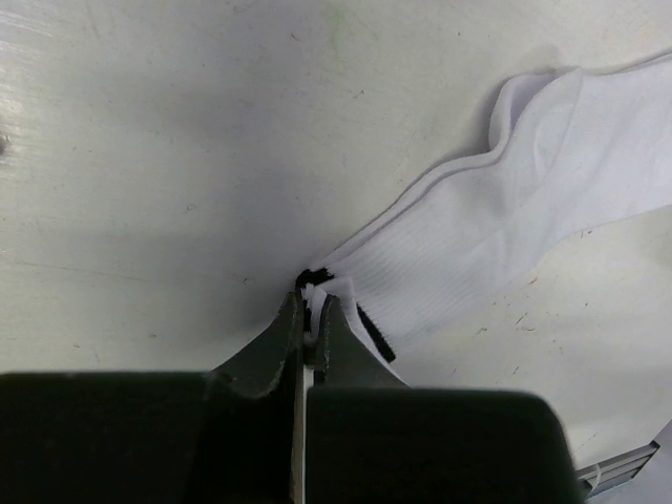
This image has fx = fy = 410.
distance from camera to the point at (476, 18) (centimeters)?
13.0 cm.

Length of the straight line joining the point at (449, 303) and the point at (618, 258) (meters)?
0.137 m.

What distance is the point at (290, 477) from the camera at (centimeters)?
7.1 cm.

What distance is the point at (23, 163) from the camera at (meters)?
0.098 m.

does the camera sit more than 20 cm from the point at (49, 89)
No.

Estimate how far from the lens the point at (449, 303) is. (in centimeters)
19.9 cm.

